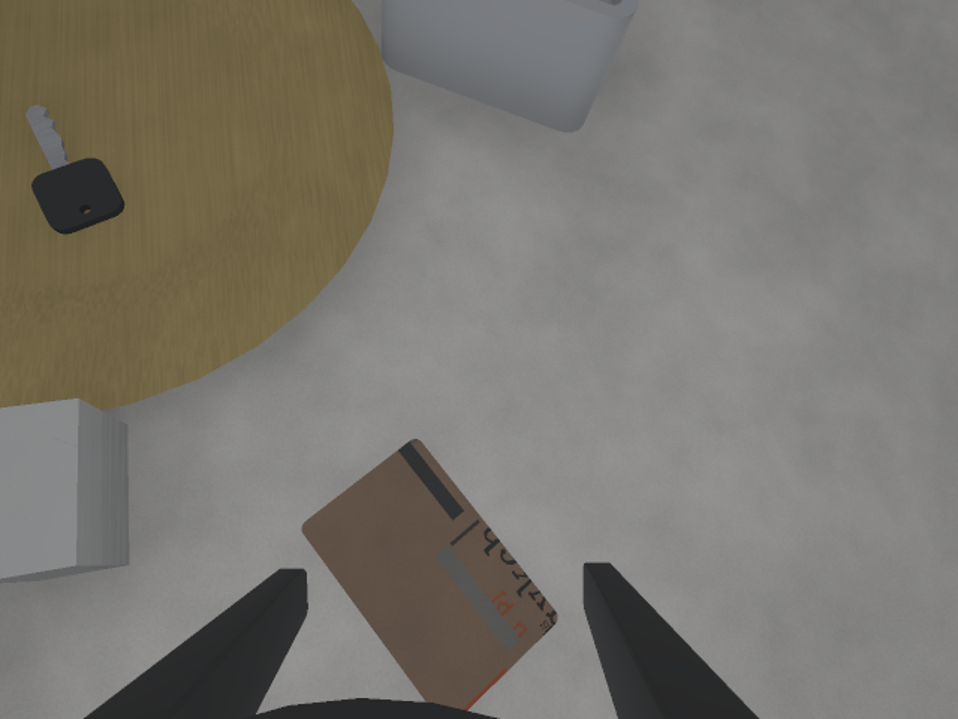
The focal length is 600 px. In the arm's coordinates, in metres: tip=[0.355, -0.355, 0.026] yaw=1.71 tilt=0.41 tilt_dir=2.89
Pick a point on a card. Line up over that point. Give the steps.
Card: at (430, 577)
Where the gripper would land: (422, 578)
Offset right in the image ~ 0.002 m
Offset up in the image ~ 0.001 m
Image right, in the arm's axes = (cos(yaw), sin(yaw)) = (cos(1.71), sin(1.71)) = (-0.139, 0.990)
Image up, in the arm's axes = (-sin(yaw), cos(yaw)) = (-0.990, -0.139)
Move = offset right * image right + offset up * image up = 0.002 * (-0.139, 0.990) + 0.001 * (-0.990, -0.139) = (-0.001, 0.002) m
Target = tip + move = (0.355, -0.355) + (-0.001, 0.002) = (0.354, -0.353) m
Distance to move = sqrt((-0.001)**2 + 0.002**2) = 0.002 m
Lined up already (within 0.02 m)? 0.002 < 0.02, so yes
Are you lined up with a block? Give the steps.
Block: at (62, 490)
Where the gripper would land: (422, 578)
Offset right in the image ~ -0.108 m
Offset up in the image ~ 0.027 m
Image right, in the arm's axes = (cos(yaw), sin(yaw)) = (cos(1.71), sin(1.71)) = (-0.139, 0.990)
Image up, in the arm's axes = (-sin(yaw), cos(yaw)) = (-0.990, -0.139)
Move = offset right * image right + offset up * image up = -0.108 * (-0.139, 0.990) + 0.027 * (-0.990, -0.139) = (-0.012, -0.111) m
Target = tip + move = (0.355, -0.355) + (-0.012, -0.111) = (0.343, -0.466) m
Distance to move = sqrt((-0.012)**2 + (-0.111)**2) = 0.112 m
Lined up (within 0.02 m)? 0.112 >= 0.02, so no
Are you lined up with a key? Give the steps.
Key: at (71, 181)
Where the gripper would land: (422, 578)
Offset right in the image ~ -0.141 m
Offset up in the image ~ 0.151 m
Image right, in the arm's axes = (cos(yaw), sin(yaw)) = (cos(1.71), sin(1.71)) = (-0.139, 0.990)
Image up, in the arm's axes = (-sin(yaw), cos(yaw)) = (-0.990, -0.139)
Move = offset right * image right + offset up * image up = -0.141 * (-0.139, 0.990) + 0.151 * (-0.990, -0.139) = (-0.130, -0.161) m
Target = tip + move = (0.355, -0.355) + (-0.130, -0.161) = (0.225, -0.516) m
Distance to move = sqrt((-0.130)**2 + (-0.161)**2) = 0.207 m
Lined up (within 0.02 m)? 0.207 >= 0.02, so no
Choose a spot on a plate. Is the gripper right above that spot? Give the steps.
Plate: at (199, 174)
Where the gripper would land: (422, 578)
Offset right in the image ~ -0.096 m
Offset up in the image ~ 0.161 m
Image right, in the arm's axes = (cos(yaw), sin(yaw)) = (cos(1.71), sin(1.71)) = (-0.139, 0.990)
Image up, in the arm's axes = (-sin(yaw), cos(yaw)) = (-0.990, -0.139)
Move = offset right * image right + offset up * image up = -0.096 * (-0.139, 0.990) + 0.161 * (-0.990, -0.139) = (-0.146, -0.117) m
Target = tip + move = (0.355, -0.355) + (-0.146, -0.117) = (0.209, -0.472) m
Distance to move = sqrt((-0.146)**2 + (-0.117)**2) = 0.187 m
Lined up (within 0.02 m)? 0.187 >= 0.02, so no
